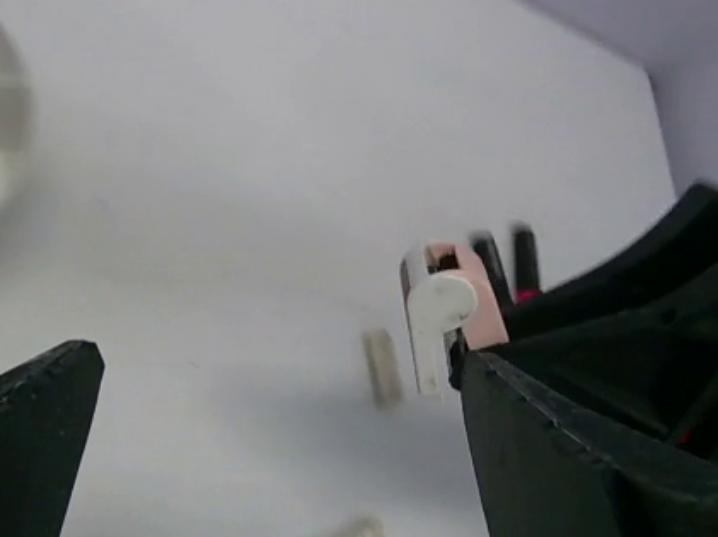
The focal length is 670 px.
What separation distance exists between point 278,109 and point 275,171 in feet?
0.176

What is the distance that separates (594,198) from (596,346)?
0.556m

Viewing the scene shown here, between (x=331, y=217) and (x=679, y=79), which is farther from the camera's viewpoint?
(x=679, y=79)

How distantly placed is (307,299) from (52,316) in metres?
0.180

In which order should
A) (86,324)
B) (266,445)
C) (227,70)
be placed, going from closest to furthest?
(86,324), (266,445), (227,70)

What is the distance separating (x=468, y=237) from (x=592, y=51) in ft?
1.315

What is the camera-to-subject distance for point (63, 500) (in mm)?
127

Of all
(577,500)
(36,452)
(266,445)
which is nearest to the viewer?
(577,500)

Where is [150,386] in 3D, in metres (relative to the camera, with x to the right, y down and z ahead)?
(-0.125, 0.071, 0.392)

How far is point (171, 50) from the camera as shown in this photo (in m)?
0.470

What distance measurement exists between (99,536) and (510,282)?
41.9 cm

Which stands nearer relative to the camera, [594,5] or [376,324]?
[376,324]

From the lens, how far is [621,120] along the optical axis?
2.822ft

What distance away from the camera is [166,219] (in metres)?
0.430

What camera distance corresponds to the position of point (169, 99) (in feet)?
1.499

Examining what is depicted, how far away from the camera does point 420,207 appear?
584 mm

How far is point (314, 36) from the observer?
22.20 inches

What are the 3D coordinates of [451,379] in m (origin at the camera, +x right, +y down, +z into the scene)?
(0.036, 0.044, 0.269)

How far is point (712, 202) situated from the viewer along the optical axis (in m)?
0.271

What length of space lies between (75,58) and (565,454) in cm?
42.4

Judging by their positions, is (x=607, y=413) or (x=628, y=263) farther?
(x=628, y=263)

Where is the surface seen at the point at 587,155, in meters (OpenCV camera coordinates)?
(0.257, -0.127, 0.783)

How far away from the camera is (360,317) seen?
507mm
